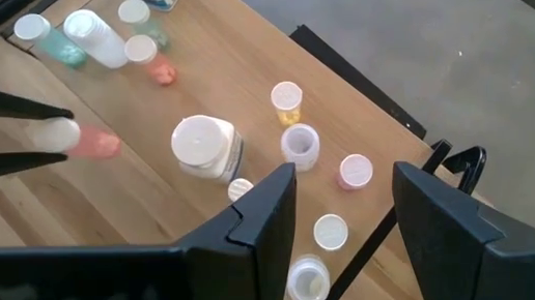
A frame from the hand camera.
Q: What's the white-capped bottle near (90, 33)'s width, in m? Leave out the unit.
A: 0.032
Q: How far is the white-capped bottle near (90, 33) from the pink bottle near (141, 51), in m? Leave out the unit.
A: 0.054
